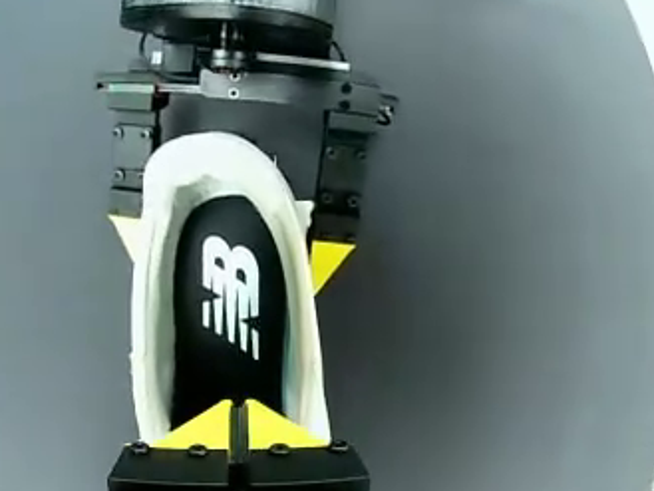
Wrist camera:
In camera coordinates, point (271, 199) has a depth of 15.0 cm.
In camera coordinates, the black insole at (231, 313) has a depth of 20.1 cm.
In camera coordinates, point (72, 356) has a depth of 22.2 cm.
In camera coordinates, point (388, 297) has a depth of 24.8 cm.
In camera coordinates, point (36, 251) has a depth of 22.6 cm.
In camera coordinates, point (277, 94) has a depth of 16.3 cm.
